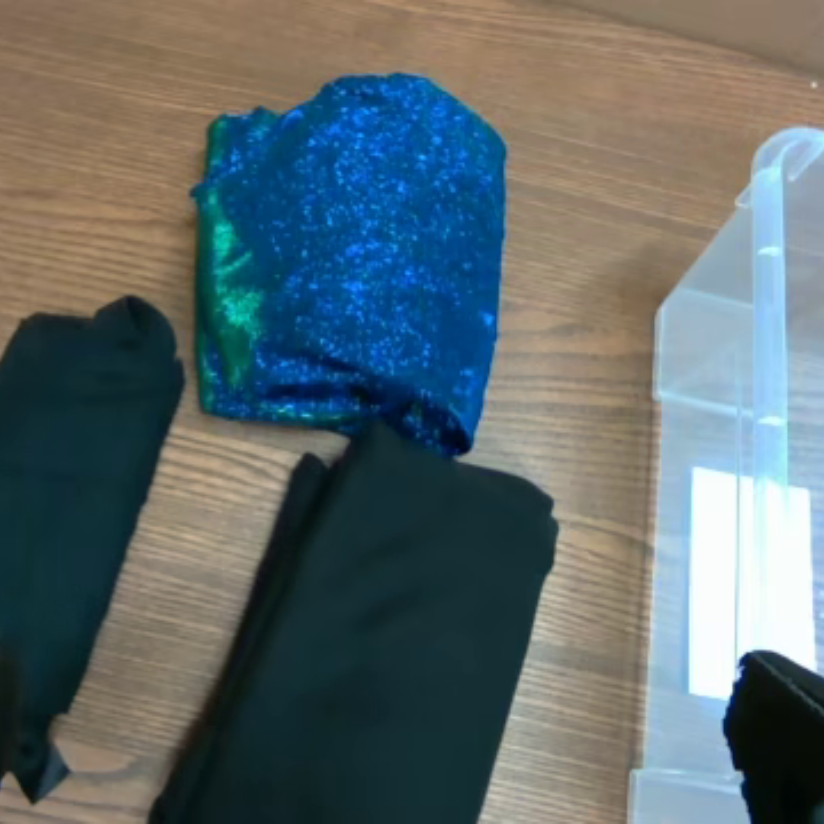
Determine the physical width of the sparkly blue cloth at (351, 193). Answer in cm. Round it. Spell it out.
sixteen centimetres
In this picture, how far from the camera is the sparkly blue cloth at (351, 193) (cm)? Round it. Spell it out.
thirty-eight centimetres
